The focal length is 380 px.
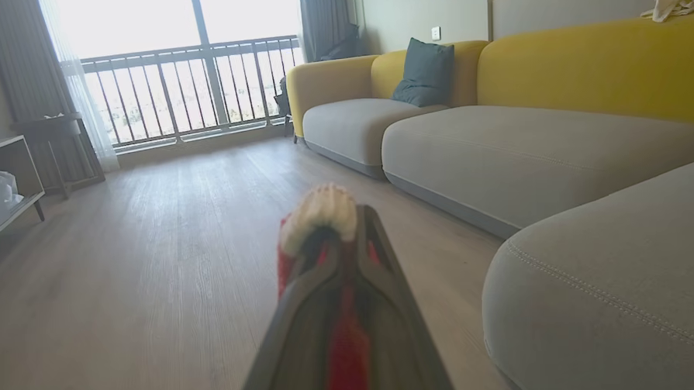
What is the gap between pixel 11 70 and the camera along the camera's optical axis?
248.7 centimetres

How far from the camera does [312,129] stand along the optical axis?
99.71 inches

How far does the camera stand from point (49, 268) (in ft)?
5.070

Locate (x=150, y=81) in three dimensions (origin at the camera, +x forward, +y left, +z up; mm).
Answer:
(3067, 1596, 928)

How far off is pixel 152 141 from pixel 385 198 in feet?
7.745

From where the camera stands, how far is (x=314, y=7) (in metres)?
3.268

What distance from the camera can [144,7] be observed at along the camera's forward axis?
114.67 inches

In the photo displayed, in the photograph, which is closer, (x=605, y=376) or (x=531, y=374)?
(x=605, y=376)

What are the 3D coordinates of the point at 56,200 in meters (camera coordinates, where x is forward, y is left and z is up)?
(2.481, 1.885, -0.035)

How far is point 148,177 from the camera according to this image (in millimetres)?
2738

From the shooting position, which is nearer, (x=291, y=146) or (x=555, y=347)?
(x=555, y=347)

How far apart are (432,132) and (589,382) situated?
3.435 ft

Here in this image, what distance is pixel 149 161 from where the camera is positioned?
3.156 meters

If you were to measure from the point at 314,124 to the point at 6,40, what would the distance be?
2.117 meters

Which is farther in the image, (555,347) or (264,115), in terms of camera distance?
(264,115)

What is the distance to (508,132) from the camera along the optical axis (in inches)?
46.71

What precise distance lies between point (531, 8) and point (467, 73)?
1.356 feet

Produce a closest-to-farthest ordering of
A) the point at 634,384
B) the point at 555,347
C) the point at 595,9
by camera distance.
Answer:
1. the point at 634,384
2. the point at 555,347
3. the point at 595,9

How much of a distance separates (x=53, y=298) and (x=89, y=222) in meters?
0.802

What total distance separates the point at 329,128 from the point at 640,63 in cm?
153.3

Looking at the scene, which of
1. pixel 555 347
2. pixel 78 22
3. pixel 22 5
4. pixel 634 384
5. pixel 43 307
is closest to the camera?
pixel 634 384

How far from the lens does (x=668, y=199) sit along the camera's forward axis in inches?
23.06

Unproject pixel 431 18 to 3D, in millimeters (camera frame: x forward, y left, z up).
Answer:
(2400, -549, 1151)
